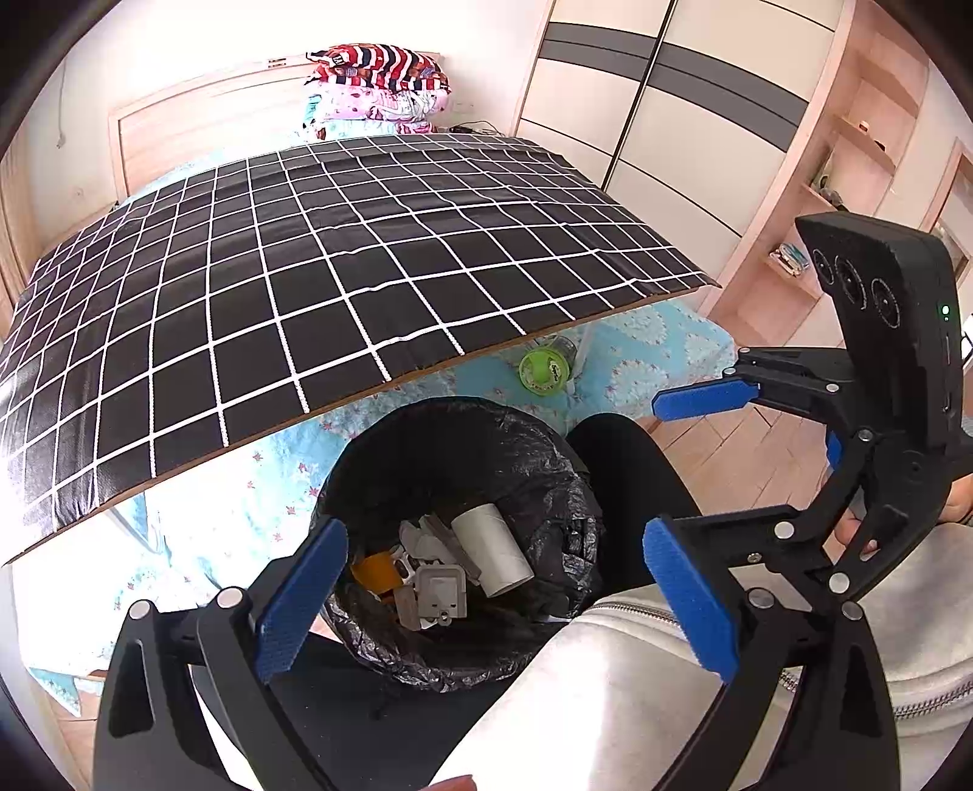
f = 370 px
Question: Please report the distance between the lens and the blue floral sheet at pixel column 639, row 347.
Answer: roughly 715 millimeters

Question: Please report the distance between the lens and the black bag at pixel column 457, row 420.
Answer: roughly 333 millimeters

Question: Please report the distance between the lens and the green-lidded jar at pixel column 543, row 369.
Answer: roughly 544 millimeters

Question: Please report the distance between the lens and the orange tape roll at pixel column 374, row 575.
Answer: roughly 350 millimeters

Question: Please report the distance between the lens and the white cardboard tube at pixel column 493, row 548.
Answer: roughly 387 millimeters

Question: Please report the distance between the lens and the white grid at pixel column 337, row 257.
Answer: roughly 246 millimeters

